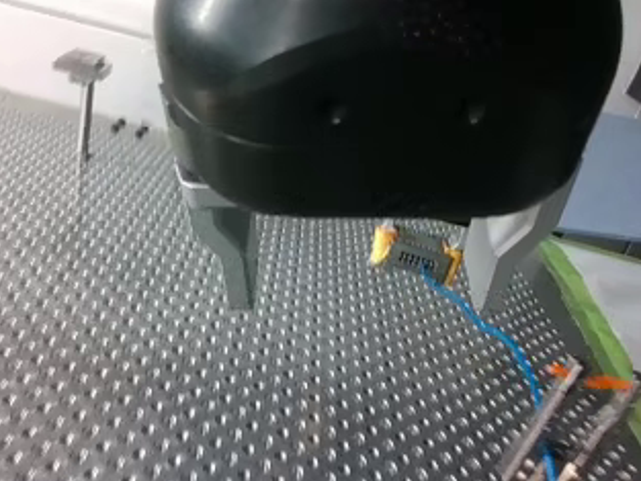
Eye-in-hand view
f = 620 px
[request] As seen in the photo, which lies farther from the camera: the connector at (412, 258) or the clip at (82, 66)?
[reply] clip
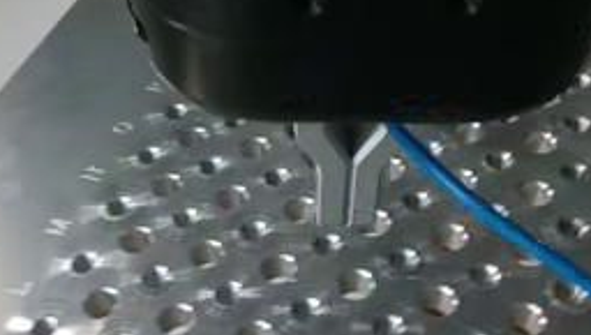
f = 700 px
[request] As seen in the photo, which lies farther from the camera: point (91, 162) or point (502, 273)?
[reply] point (91, 162)
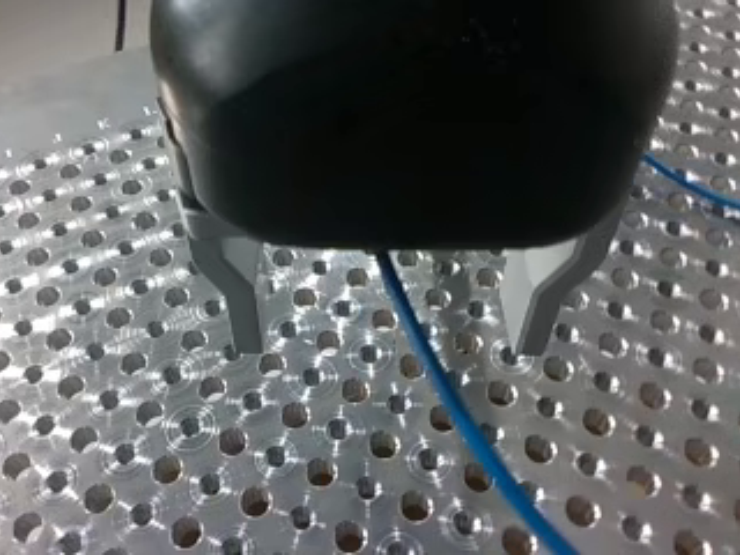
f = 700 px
[request] As seen in the photo, which lies farther from the camera: point (711, 102) or point (685, 435)?
[reply] point (711, 102)
